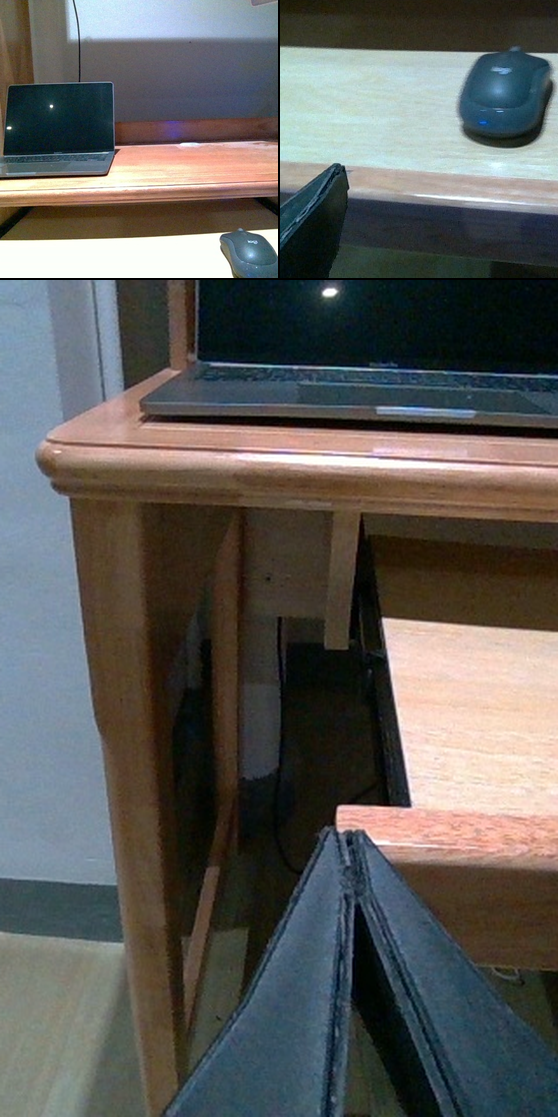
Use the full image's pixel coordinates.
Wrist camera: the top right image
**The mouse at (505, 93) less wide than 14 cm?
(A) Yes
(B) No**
(A) Yes

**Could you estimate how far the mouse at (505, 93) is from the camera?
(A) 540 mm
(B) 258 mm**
(B) 258 mm

